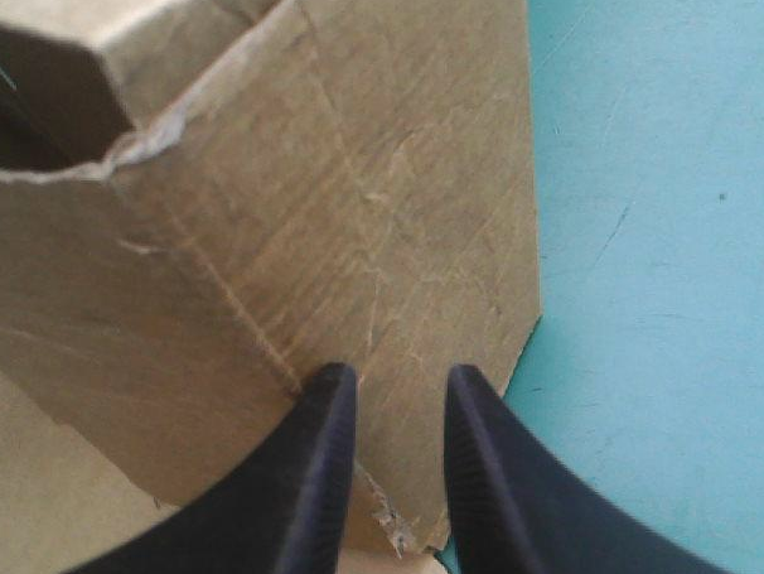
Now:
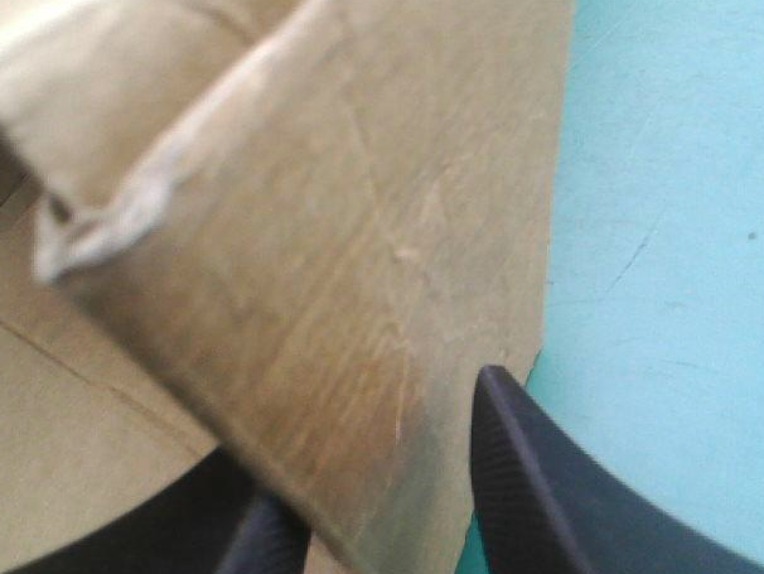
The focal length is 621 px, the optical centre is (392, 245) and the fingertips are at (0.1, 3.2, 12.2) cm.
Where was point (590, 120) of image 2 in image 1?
[564, 110]
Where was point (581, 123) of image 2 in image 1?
[556, 113]
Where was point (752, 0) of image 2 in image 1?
out of view
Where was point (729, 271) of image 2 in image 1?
[705, 230]
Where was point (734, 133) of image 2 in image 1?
[695, 107]
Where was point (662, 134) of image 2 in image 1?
[631, 115]
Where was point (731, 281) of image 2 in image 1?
[708, 239]
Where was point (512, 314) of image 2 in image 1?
[500, 274]
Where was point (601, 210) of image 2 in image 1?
[583, 188]
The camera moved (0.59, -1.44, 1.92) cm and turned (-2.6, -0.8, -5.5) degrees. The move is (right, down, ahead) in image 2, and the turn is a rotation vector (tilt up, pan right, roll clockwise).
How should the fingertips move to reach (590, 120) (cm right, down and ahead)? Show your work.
Match in image 1: (564, 110)
Lens distortion: small
Corrected for the turn = (564, 110) rotated by (2.6, 0.8, 5.5) degrees = (589, 97)
Disparity in y = 97 − 120 = -23 px
Pixels from centre = 97 − 245 = -148 px
Depth = (focal length × move down − pixels from centre × move ahead) ÷ disparity = (621 × (-1.44) − (-148) × 1.92) ÷ (-23) = (-894.24 − (-284.16)) ÷ (-23) = -610.08 ÷ (-23) = 26.5 cm
Right of the camera = (x − centre x) × depth ÷ focal length = (590 − 392) × 26.5 ÷ 621 = 8.4 cm
Down from the camera = (y − centre y) × depth ÷ focal length = (120 − 245) × 26.5 ÷ 621 = -5.3 cm
Offset = (right, down, depth) − fingertips = (8.4, -5.3, 26.5) − (0.1, 3.2, 12.2) = (8.3, -8.5, 14.3) cm
If I closed now, would that point be between the fingertips? no
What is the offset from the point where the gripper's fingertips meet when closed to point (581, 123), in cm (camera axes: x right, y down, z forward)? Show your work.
Match in image 1: (556, 113)
Lens distortion: small
Corrected for the turn = (556, 113) rotated by (2.6, 0.8, 5.5) degrees = (580, 100)
Disparity in y = 100 − 123 = -23 px
Pixels from centre = 100 − 245 = -145 px
Depth = (focal length × move down − pixels from centre × move ahead) ÷ disparity = (621 × (-1.44) − (-145) × 1.92) ÷ (-23) = (-894.24 − (-278.4)) ÷ (-23) = -615.84 ÷ (-23) = 26.8 cm
Right of the camera = (x − centre x) × depth ÷ focal length = (581 − 392) × 26.8 ÷ 621 = 8.2 cm
Down from the camera = (y − centre y) × depth ÷ focal length = (123 − 245) × 26.8 ÷ 621 = -5.3 cm
Offset = (right, down, depth) − fingertips = (8.2, -5.3, 26.8) − (0.1, 3.2, 12.2) = (8.1, -8.5, 14.6) cm
If I closed now, would that point be between the fingertips? no
